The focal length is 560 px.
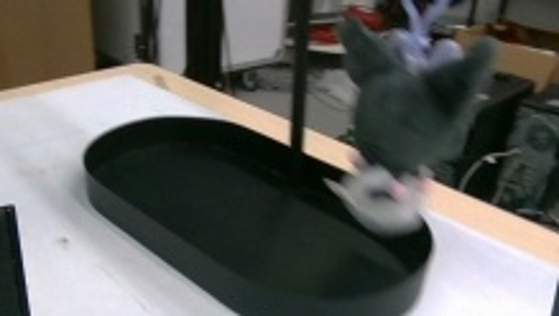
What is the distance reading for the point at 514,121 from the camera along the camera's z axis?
169.6 cm

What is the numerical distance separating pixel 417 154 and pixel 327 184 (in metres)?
0.121

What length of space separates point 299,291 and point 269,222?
8.1 centimetres

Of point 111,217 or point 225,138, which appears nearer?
point 111,217

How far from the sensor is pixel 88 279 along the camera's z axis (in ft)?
1.137

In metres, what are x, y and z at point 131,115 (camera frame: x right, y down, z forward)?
(-0.163, -0.046, 0.601)

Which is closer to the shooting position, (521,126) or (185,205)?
(185,205)

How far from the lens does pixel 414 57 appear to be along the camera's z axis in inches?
13.04

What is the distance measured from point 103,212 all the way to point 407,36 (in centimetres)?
24.8

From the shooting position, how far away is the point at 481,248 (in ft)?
1.364

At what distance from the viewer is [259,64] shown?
2.730 m

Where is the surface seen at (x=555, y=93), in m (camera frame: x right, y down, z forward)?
(0.824, -0.192, 1.766)

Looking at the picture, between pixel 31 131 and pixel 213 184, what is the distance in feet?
0.707

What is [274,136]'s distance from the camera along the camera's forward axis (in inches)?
24.44

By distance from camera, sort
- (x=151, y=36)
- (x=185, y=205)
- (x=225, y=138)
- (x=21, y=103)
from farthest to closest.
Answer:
1. (x=151, y=36)
2. (x=21, y=103)
3. (x=225, y=138)
4. (x=185, y=205)

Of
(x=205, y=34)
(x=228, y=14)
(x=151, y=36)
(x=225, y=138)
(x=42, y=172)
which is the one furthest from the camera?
(x=228, y=14)

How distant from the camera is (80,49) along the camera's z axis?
2.141 meters

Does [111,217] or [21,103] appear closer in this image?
[111,217]

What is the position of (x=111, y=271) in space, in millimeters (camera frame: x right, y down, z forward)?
(-112, 75, 356)

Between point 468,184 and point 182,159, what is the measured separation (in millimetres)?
1389

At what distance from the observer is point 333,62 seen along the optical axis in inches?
117.75

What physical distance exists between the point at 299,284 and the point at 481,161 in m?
1.433

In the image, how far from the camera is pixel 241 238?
401 mm
